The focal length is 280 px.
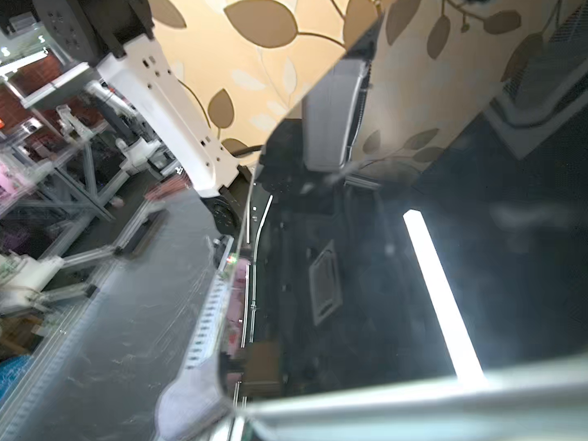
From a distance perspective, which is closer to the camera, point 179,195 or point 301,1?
point 301,1

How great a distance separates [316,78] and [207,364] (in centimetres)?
56.6

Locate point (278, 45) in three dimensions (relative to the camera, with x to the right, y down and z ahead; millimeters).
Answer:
(-34, -351, 585)

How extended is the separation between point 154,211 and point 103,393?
20.43 inches

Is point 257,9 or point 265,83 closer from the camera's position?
point 257,9

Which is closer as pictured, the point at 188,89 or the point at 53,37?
the point at 53,37

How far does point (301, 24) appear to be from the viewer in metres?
0.554

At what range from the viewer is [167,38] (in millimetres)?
604

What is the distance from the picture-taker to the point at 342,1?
1.713ft

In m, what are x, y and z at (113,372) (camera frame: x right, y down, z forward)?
(-0.308, 0.243, 0.467)

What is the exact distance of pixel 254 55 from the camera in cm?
60.4

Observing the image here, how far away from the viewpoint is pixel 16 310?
0.768m

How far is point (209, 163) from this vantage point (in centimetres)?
38.9

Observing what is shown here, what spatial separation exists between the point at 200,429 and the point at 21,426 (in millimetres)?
409

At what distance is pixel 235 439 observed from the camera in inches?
12.39

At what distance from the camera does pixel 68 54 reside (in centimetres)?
28.1

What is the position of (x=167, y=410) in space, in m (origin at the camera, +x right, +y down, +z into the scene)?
(-0.154, 0.216, 0.334)

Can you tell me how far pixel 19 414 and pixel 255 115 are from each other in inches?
28.99

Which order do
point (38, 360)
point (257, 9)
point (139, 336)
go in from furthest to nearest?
point (38, 360) → point (257, 9) → point (139, 336)

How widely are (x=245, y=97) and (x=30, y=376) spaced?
2.398 ft

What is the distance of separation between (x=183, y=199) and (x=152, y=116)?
51.4 centimetres

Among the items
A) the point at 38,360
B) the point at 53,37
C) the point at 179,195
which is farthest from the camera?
the point at 179,195

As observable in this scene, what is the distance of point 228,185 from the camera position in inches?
16.42
